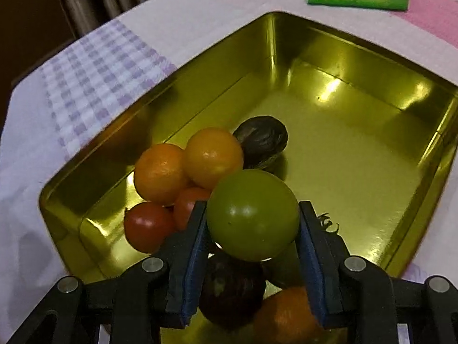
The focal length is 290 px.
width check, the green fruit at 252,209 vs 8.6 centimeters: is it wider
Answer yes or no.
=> No.
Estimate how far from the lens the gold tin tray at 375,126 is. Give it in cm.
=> Its depth is about 20.3 centimeters.
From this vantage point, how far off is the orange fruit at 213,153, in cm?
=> The camera is 15.1 centimeters from the orange fruit at 213,153.
